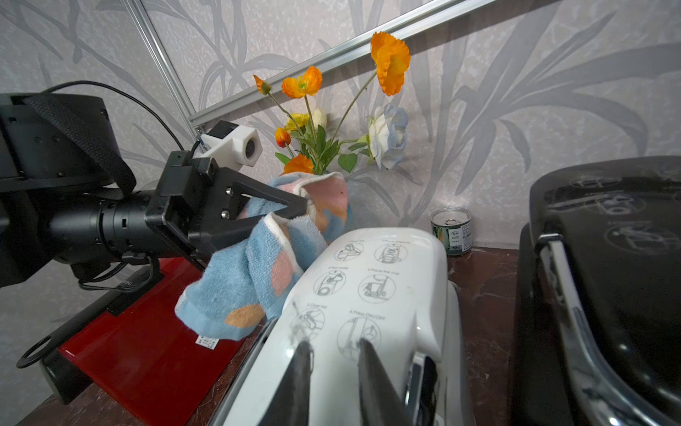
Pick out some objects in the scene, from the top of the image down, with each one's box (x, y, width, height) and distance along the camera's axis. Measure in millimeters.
orange flower: [371, 32, 39, 64], 285 mm
orange flower: [282, 66, 40, 32], 334 mm
white flower: [368, 104, 40, 66], 355 mm
white flower: [312, 107, 15, 23], 513 mm
yellow flower: [284, 113, 25, 19], 512 mm
orange flower: [275, 127, 16, 21], 531 mm
tin can: [431, 208, 41, 47], 455 mm
white coffee machine: [212, 228, 263, 198], 110 mm

